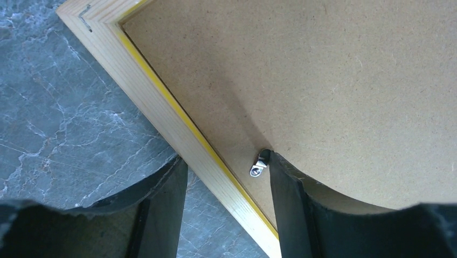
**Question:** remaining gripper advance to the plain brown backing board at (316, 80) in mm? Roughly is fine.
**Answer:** roughly 26 mm

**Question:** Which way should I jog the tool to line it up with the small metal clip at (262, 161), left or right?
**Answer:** right

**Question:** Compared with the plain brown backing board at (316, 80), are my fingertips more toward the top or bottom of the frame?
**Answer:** bottom

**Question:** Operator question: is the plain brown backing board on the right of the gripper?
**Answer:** yes

